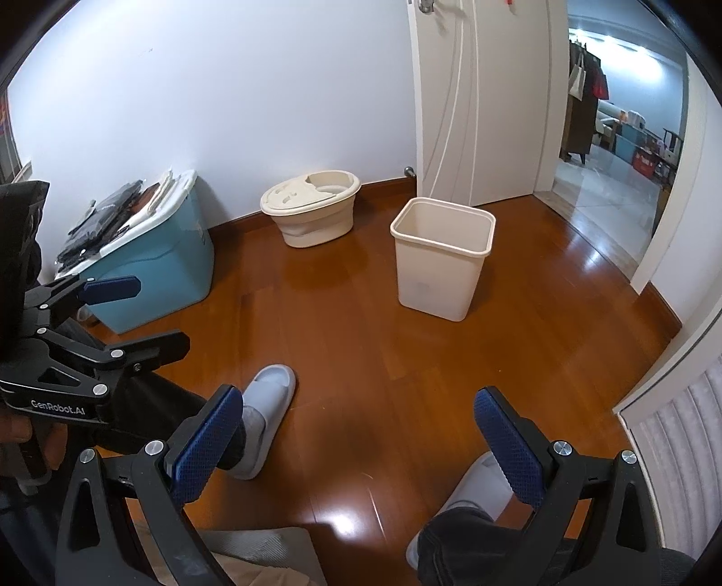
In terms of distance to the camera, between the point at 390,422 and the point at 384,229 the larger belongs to the point at 384,229.
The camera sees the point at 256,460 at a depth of 518 millimetres.
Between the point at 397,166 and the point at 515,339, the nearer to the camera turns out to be the point at 515,339.
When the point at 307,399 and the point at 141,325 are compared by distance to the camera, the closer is the point at 307,399.
